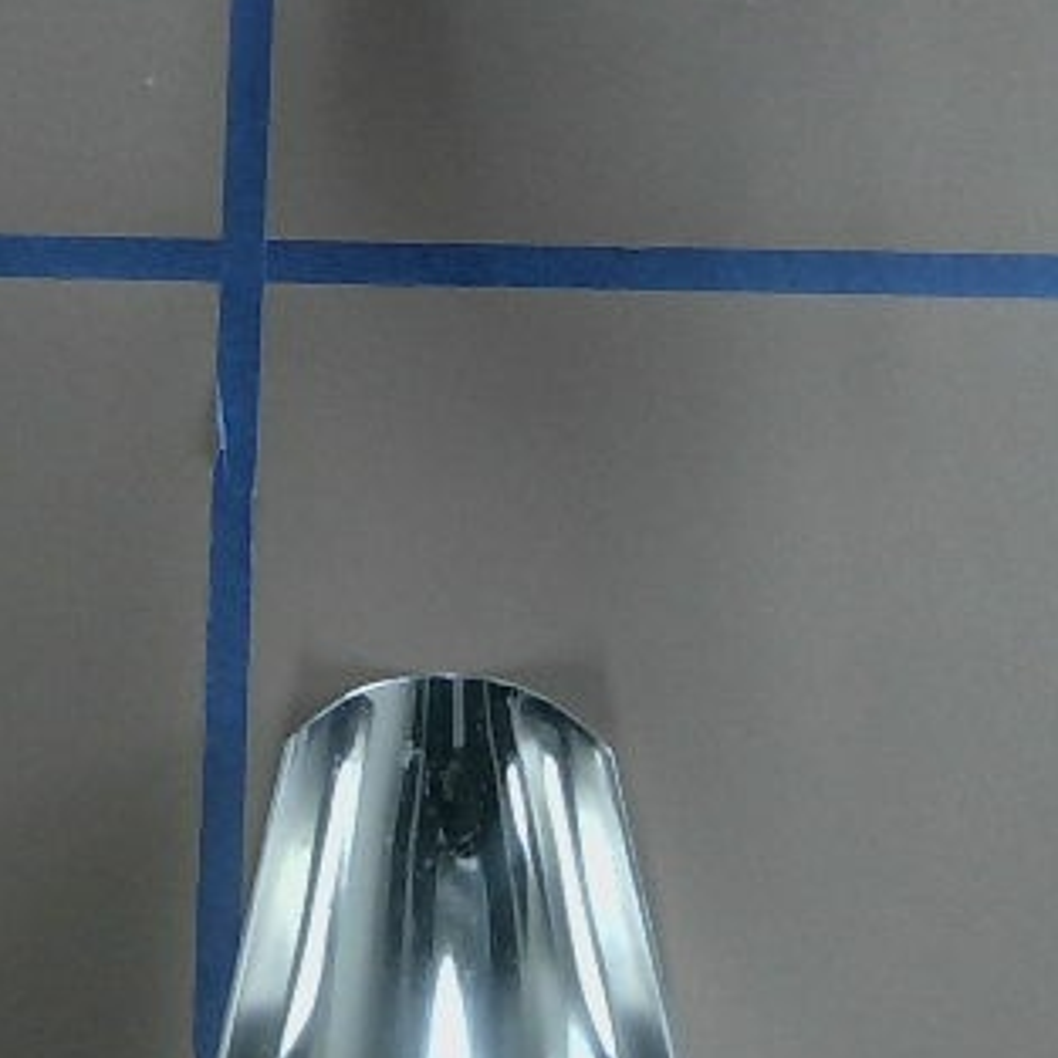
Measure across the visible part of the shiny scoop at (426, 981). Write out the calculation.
Physical span ≈ 9.0 cm
Endpoints: (234, 981), (660, 981)
Apparent span = 660 - 234 = 426 px
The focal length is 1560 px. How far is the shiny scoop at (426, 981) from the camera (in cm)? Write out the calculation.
Depth = focal length * physical span / apparent span = 1560 * 9.0 / 426 = 33.0 cm
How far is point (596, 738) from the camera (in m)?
0.341
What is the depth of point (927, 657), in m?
0.351
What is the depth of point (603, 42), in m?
0.361
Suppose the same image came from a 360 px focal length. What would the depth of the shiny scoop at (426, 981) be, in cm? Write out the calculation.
Depth = focal length * physical span / apparent span = 360 * 9.0 / 426 = 7.6 cm
